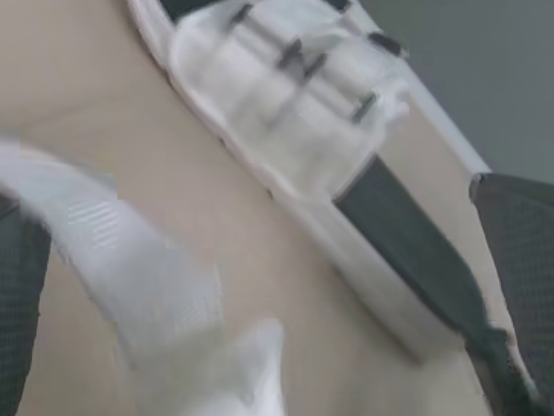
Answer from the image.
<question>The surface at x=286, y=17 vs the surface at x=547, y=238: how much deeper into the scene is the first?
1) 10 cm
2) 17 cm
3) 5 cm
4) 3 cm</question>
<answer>2</answer>
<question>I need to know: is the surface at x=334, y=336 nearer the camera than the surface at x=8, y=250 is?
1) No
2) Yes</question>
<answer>1</answer>
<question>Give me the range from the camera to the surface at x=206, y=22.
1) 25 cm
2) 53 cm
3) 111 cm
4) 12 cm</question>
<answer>1</answer>
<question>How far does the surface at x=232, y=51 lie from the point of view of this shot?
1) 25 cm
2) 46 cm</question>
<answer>1</answer>
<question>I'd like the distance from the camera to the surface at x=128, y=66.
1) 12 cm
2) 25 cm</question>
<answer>2</answer>
